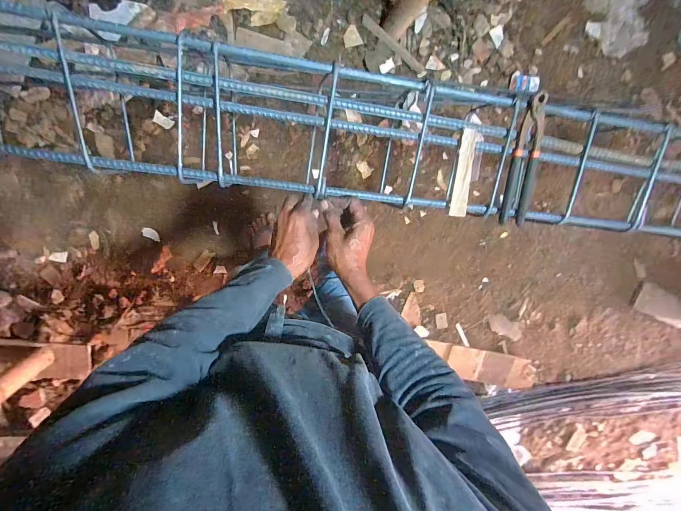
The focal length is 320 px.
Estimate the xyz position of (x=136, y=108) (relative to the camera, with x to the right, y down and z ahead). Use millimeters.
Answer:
(-738, -531, 1148)

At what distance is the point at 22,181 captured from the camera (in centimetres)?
116.4

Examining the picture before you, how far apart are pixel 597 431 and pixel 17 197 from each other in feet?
8.894

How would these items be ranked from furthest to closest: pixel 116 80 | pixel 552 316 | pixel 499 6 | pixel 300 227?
pixel 552 316 > pixel 499 6 > pixel 116 80 > pixel 300 227

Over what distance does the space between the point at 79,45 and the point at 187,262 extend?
2.662 ft

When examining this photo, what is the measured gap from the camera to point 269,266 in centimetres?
47.0

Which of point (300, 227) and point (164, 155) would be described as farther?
point (164, 155)

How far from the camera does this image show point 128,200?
119.9 cm

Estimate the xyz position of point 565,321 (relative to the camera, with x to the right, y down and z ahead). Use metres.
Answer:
(0.990, 0.289, 1.430)

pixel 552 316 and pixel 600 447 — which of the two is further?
pixel 600 447

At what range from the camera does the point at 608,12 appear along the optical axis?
130.6 cm

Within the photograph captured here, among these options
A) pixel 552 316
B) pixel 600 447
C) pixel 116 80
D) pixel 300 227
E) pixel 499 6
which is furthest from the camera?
pixel 600 447

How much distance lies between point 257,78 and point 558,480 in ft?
7.686

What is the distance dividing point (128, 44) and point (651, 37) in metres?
1.995

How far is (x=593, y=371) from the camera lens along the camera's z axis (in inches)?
59.55

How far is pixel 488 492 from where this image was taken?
0.289 metres

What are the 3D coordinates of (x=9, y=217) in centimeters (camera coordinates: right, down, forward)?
(-123.7, -14.3, 117.1)

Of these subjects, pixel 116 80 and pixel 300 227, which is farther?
pixel 116 80

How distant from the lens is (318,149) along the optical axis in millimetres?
1234

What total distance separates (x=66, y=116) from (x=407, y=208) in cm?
130.3

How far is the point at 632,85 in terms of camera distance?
1.356m

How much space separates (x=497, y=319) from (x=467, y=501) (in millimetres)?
1339

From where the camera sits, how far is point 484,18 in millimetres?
1221
